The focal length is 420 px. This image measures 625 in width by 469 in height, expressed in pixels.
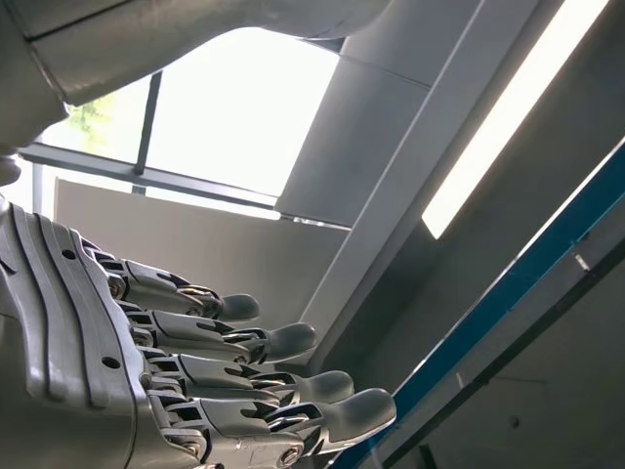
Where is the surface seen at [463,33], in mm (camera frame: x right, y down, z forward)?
(587, -784, 1668)

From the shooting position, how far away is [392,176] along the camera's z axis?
77.02 inches

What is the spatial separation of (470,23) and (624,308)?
118.4 centimetres

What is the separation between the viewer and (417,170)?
1952 millimetres

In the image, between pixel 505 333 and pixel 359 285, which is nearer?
pixel 505 333

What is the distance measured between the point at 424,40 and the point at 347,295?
4.301 feet

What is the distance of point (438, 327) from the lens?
7.061ft

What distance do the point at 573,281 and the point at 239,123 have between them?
4.876ft

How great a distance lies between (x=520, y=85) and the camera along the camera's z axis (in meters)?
1.321

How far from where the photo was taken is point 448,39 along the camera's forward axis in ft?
5.584

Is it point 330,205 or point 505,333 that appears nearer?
point 505,333

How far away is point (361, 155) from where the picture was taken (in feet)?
6.380

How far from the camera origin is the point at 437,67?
5.766ft

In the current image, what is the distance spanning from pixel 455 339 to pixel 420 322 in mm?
822

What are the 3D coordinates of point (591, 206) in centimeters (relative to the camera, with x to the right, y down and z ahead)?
(76.3, -7.6, 118.0)

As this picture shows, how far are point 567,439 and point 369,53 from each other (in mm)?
1707

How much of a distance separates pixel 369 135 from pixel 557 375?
1243mm

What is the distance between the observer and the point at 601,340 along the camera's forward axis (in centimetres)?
156.1

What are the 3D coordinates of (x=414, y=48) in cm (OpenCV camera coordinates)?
(40.8, -74.8, 171.1)

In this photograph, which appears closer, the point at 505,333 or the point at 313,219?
the point at 505,333

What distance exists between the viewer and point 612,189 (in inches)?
45.43
